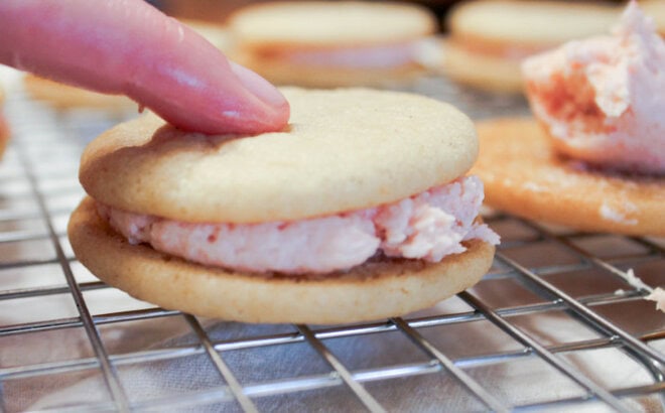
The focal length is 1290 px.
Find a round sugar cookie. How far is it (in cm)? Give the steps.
Position in the image: (271, 291)
Endpoints: (81, 261), (471, 285)
Span in pixels = √((471 − 81)² + (285 − 261)²) = 391 px
True span ≈ 5.8 cm
Depth = focal length × true span / span in pixels = 1290 × 5.8 / 391 = 19.1 cm
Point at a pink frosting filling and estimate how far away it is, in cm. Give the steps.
Position in the image: (324, 234)
Endpoints: (101, 216), (485, 225)
Span in pixels = √((485 − 101)² + (225 − 216)²) = 384 px
True span ≈ 5.8 cm
Depth = focal length × true span / span in pixels = 1290 × 5.8 / 384 = 19.5 cm
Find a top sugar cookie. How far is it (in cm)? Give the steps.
Position in the image: (285, 161)
Endpoints: (83, 182), (476, 140)
Span in pixels = √((476 − 83)² + (182 − 140)²) = 395 px
True span ≈ 6.0 cm
Depth = focal length × true span / span in pixels = 1290 × 6.0 / 395 = 19.6 cm
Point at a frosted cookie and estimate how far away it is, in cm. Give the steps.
Position in the image: (289, 213)
Endpoints: (69, 225), (480, 200)
Span in pixels = √((480 − 69)² + (225 − 200)²) = 412 px
True span ≈ 6.2 cm
Depth = focal length × true span / span in pixels = 1290 × 6.2 / 412 = 19.4 cm
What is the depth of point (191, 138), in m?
0.202
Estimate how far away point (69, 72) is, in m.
0.191
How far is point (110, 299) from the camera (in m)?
0.229
